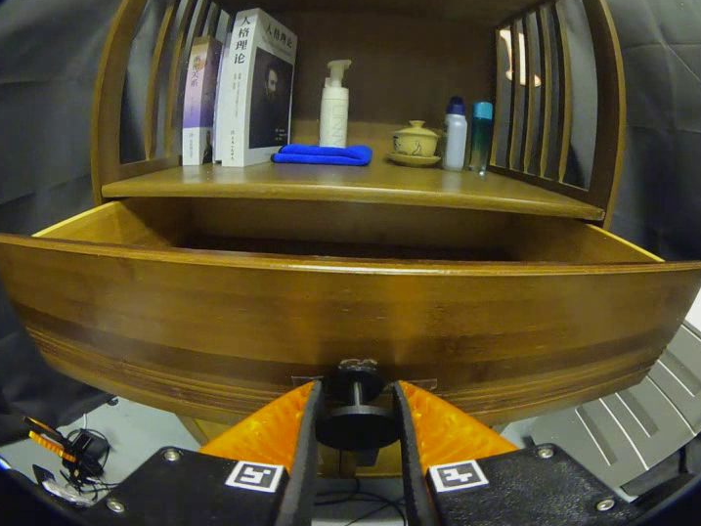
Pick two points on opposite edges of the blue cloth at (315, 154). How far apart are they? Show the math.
Physical span ≈ 14.0 cm
Edges: (274, 154), (372, 154)
Span in the image = 372 - 274 = 98 px
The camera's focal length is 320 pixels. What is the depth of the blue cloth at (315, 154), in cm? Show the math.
Depth = focal length · physical span / span in the image = 320 · 14.0 / 98 = 45.7 cm
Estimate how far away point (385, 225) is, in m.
0.456
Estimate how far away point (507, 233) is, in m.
0.458
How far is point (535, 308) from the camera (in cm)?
13.6
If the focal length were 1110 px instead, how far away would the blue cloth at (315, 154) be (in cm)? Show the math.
Depth = focal length · physical span / span in the image = 1110 · 14.0 / 98 = 158.6 cm
